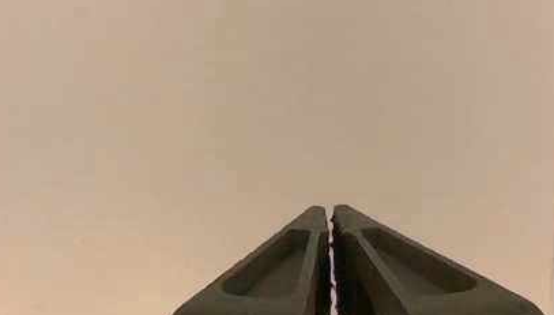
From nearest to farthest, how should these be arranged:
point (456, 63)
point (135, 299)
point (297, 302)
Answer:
point (297, 302), point (456, 63), point (135, 299)

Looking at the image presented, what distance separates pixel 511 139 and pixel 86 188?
43.8 cm

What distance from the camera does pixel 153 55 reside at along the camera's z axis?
560mm

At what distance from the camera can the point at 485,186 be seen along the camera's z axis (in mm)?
588

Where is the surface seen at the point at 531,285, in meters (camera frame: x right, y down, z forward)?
(0.278, 0.139, 0.628)

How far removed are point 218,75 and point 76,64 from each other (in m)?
0.139

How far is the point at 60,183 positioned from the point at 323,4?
1.075 ft

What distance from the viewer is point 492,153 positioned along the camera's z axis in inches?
22.65

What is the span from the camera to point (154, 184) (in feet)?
1.995

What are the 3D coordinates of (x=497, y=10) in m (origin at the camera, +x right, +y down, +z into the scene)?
(0.207, -0.138, 0.528)

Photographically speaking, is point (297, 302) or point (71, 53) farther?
point (71, 53)

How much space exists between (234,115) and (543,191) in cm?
32.5

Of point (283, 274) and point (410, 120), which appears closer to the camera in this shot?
point (283, 274)

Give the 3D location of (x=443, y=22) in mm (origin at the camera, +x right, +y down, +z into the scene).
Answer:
(157, -128, 534)

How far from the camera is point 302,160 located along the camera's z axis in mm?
588

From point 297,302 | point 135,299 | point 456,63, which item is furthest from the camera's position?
point 135,299

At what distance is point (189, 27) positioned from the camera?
548 millimetres

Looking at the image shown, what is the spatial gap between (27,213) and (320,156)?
0.319 metres

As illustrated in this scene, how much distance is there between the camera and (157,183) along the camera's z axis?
60.7 cm

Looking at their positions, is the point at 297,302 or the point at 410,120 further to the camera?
the point at 410,120

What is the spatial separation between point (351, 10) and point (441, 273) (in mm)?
468

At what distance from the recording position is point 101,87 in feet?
1.886

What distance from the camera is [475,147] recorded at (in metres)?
0.574
